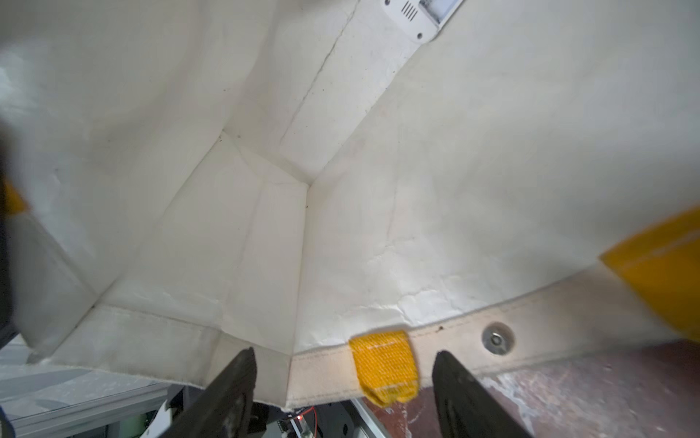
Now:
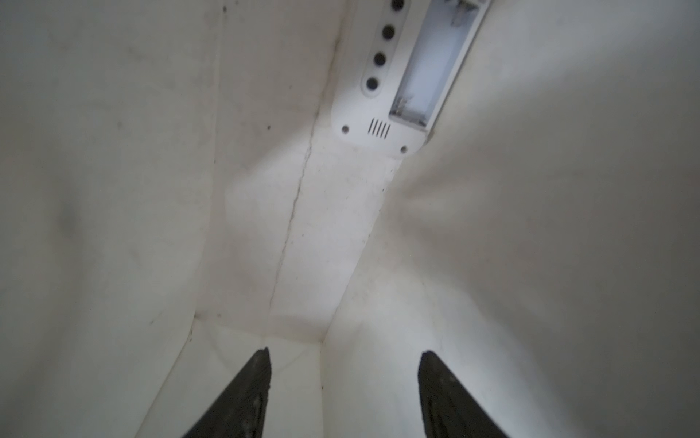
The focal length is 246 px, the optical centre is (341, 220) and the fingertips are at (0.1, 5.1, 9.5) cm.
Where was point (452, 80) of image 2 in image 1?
out of view
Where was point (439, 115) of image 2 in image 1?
[449, 19]
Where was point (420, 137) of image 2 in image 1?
[433, 30]
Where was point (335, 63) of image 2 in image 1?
out of view
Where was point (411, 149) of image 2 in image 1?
[424, 37]
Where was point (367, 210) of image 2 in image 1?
[377, 85]
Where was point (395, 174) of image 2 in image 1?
[406, 61]
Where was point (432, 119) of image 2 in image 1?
[444, 20]
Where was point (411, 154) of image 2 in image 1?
[423, 43]
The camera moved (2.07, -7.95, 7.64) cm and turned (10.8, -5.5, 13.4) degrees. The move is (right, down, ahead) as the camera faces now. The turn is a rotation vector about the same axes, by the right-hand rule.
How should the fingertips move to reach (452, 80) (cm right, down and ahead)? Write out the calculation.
In image 1: out of view, so can't triangulate
Estimated depth: about 13.3 cm
Right of the camera: about 6.0 cm
Down from the camera: about -7.1 cm
From the fingertips = (right, down, depth) - fingertips = (6.0, -7.1, 13.3) - (0.1, 5.1, 9.5) = (5.9, -12.2, 3.8) cm
If I closed now, would that point be between the fingertips? no
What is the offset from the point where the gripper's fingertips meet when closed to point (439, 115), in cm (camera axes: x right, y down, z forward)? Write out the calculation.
In image 1: (449, 19)
Lens distortion: small, but non-square pixels can throw off triangulation
Estimated depth: about 14.2 cm
Right of the camera: about 5.6 cm
Down from the camera: about -5.6 cm
From the fingertips = (right, down, depth) - fingertips = (5.6, -5.6, 14.2) - (0.1, 5.1, 9.5) = (5.5, -10.7, 4.7) cm
If I closed now, would that point be between the fingertips? no
